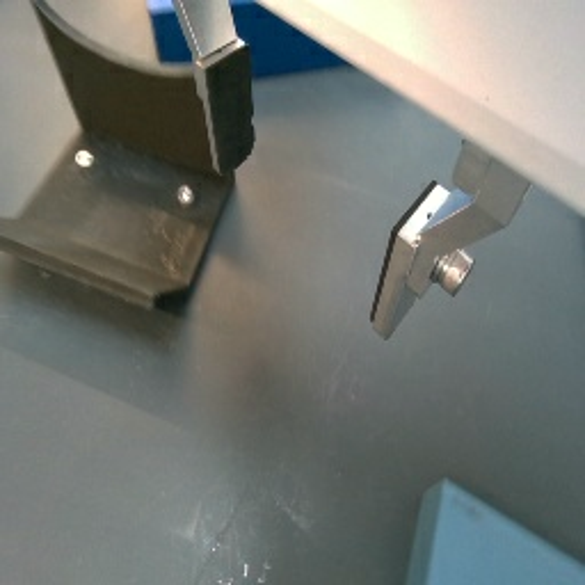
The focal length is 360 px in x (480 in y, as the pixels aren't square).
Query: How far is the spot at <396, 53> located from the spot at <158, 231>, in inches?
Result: 7.3 in or so.
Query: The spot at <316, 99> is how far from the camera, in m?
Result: It's 0.301 m away.
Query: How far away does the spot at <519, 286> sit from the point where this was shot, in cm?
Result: Approximately 23.1 cm.
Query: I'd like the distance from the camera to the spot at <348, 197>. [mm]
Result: The depth is 256 mm.
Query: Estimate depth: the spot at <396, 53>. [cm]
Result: Estimated at 7.1 cm.
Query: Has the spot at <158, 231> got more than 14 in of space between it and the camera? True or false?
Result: False
